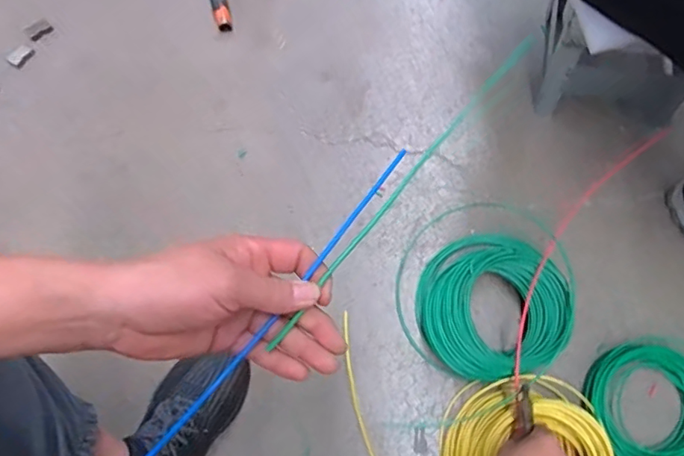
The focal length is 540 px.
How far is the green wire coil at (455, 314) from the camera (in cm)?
76.5
